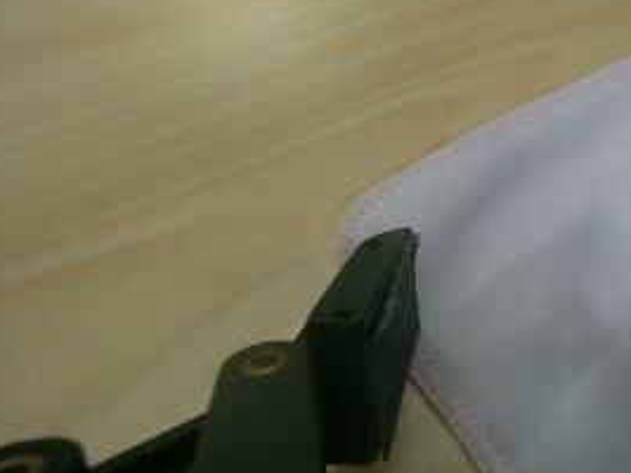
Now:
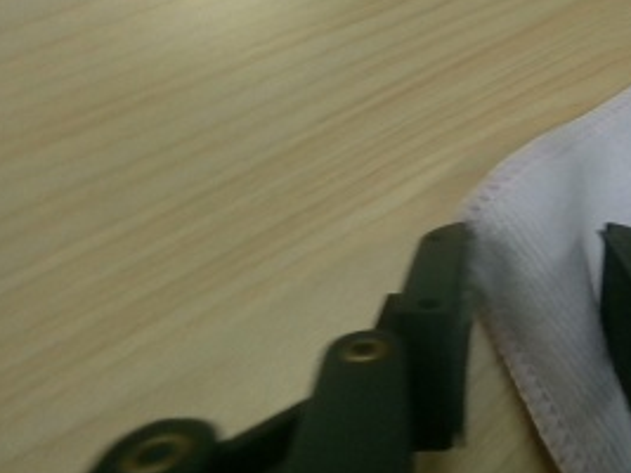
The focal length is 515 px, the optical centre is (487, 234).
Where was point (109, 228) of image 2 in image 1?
[120, 119]
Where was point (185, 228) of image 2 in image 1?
[184, 124]
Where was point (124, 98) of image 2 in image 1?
[140, 20]
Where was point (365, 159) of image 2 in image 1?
[344, 83]
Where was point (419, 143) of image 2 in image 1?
[393, 74]
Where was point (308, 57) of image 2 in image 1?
[302, 1]
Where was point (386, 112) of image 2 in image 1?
[367, 48]
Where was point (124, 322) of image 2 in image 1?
[125, 191]
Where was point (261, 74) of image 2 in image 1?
[260, 11]
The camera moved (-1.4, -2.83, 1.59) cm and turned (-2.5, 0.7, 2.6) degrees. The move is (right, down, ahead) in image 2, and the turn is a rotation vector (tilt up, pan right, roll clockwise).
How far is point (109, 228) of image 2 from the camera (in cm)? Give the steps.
Match in image 1: (120, 119)
Lens distortion: small
With the camera's turn undone = (120, 119) rotated by (2.5, -0.7, -2.6) degrees = (101, 111)
Shift in y = 111 - 228 = -117 px
Pixels from centre = 111 - 234 = -123 px
Depth = (focal length * move down - pixels from centre * move ahead) / shift = (515 * (-2.83) - (-123) * 1.59) / (-117) = (-1457.45 - (-195.57)) / (-117) = -1261.88 / (-117) = 10.8 cm
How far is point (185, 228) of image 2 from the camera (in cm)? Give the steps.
Match in image 1: (184, 124)
Lens distortion: small
With the camera's turn undone = (184, 124) rotated by (2.5, -0.7, -2.6) degrees = (167, 114)
Shift in y = 114 - 228 = -114 px
Pixels from centre = 114 - 234 = -120 px
Depth = (focal length * move down - pixels from centre * move ahead) / shift = (515 * (-2.83) - (-120) * 1.59) / (-114) = (-1457.45 - (-190.8)) / (-114) = -1266.65 / (-114) = 11.1 cm
